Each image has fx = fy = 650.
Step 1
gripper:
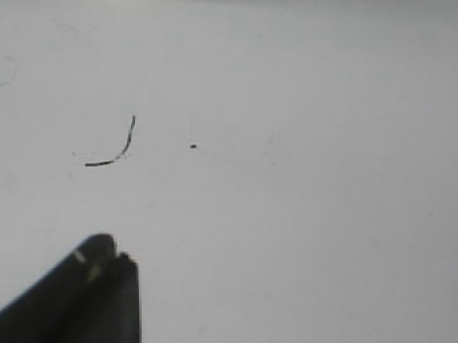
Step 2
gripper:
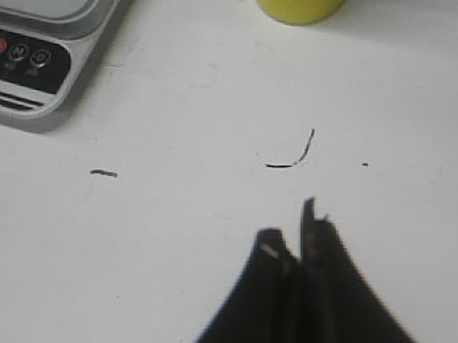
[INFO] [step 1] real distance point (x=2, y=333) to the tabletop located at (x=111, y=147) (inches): 11
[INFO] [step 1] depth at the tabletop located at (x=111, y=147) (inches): 14
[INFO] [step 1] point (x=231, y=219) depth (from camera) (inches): 14
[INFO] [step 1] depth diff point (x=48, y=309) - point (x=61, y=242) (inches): -10
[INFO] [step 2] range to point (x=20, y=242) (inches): 15
